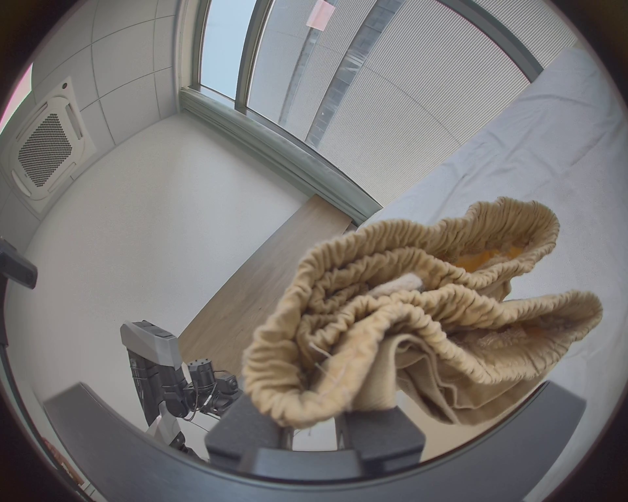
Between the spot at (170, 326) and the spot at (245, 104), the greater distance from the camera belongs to the spot at (245, 104).
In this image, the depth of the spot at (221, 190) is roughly 3.9 ft.
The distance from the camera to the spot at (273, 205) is 4.3 ft.
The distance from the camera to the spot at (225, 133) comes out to 4.4 ft.
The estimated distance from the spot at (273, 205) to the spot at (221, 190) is 1.4 ft.
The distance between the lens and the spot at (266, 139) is 3.9 ft.
